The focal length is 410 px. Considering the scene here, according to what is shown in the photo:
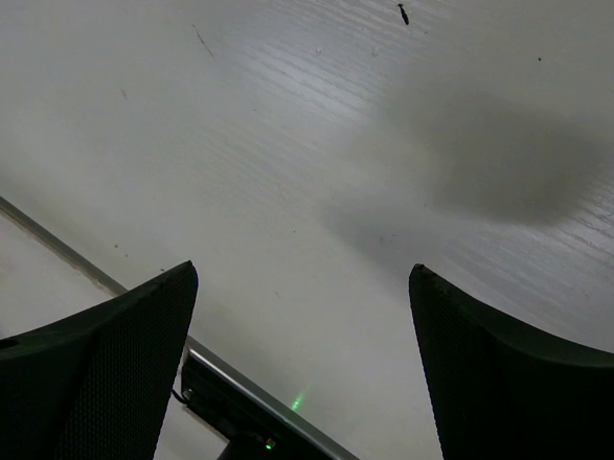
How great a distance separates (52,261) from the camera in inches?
15.85

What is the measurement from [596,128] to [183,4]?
0.163m

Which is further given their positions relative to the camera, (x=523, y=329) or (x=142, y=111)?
(x=142, y=111)

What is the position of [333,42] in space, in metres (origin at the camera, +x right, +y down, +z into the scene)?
(0.009, -0.068, 0.147)

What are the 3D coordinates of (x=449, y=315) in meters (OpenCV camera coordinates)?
(0.035, 0.021, 0.101)

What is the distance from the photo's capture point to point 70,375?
0.076 m

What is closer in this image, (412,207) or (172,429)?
(412,207)

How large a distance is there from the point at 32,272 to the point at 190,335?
0.238 metres

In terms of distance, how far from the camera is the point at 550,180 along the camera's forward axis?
13.3 cm

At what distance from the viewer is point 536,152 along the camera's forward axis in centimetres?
13.1

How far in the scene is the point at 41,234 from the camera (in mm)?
394

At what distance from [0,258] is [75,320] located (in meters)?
0.508

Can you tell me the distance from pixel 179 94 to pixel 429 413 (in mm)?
219

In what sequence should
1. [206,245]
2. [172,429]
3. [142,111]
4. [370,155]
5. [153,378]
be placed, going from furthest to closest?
1. [172,429]
2. [206,245]
3. [142,111]
4. [370,155]
5. [153,378]

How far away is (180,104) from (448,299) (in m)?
0.163

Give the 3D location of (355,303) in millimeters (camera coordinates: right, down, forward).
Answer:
(25, 39, 217)

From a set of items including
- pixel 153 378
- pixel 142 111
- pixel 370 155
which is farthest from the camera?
pixel 142 111

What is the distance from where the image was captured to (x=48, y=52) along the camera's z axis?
0.785 ft

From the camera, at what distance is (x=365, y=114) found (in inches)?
6.13

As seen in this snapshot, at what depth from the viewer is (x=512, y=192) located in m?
0.142

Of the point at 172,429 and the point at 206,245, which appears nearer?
the point at 206,245

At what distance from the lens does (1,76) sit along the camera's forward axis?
0.281m

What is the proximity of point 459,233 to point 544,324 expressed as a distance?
0.051 m
